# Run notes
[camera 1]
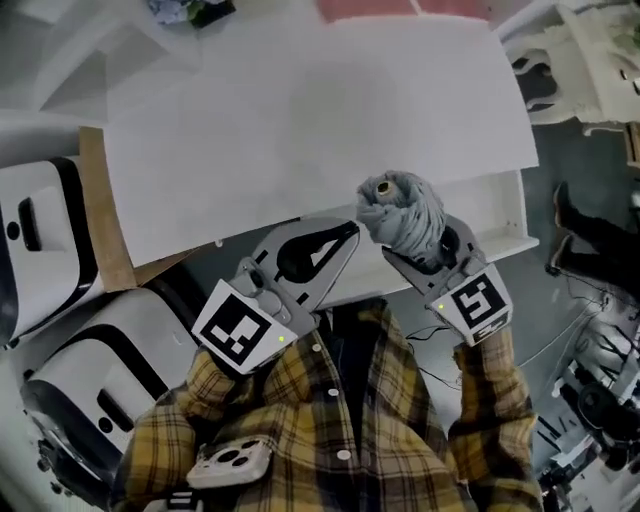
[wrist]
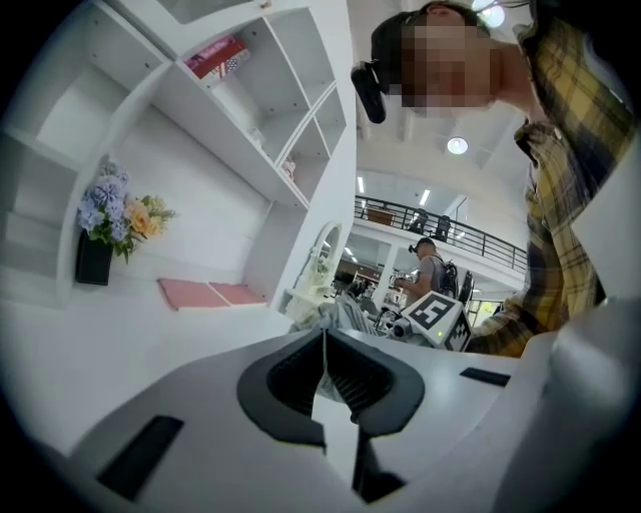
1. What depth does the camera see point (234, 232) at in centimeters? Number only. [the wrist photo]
64.7
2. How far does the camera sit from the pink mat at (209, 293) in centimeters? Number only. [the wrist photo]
49.2
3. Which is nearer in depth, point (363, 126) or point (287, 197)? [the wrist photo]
point (287, 197)
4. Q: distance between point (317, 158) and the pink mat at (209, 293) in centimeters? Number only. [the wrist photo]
82.4
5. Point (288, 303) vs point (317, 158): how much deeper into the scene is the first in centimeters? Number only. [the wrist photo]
48.2
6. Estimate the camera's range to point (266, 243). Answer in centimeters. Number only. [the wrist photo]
74.4
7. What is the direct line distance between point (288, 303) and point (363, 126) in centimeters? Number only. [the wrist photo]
609.6
